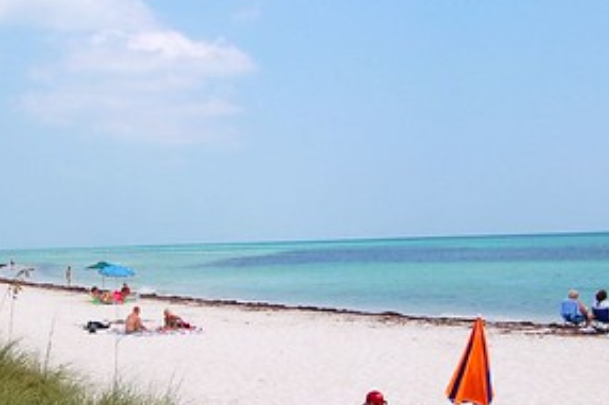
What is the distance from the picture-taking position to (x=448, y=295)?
129ft

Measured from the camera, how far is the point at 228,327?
2264 centimetres

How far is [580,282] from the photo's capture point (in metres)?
46.8

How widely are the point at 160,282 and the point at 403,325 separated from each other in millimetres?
32547

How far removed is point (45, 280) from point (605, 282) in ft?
113

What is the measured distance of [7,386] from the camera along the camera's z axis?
5.69 meters

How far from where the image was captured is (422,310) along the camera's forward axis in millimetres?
31471

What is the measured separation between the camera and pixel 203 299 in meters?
36.7

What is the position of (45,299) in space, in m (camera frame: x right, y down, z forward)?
(-9.58, 3.60, 33.88)

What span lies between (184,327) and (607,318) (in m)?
9.54

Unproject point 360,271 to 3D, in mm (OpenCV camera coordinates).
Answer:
(4258, 5271, 69451)

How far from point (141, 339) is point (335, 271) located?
5139 centimetres

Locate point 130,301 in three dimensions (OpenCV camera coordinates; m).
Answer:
(-6.07, 3.48, 32.01)

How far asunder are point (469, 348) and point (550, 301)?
86.5 feet

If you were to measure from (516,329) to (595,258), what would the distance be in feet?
191

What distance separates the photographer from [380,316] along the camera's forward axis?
27381 mm

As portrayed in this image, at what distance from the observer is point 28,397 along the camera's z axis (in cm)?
540

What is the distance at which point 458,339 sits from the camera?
65.2ft
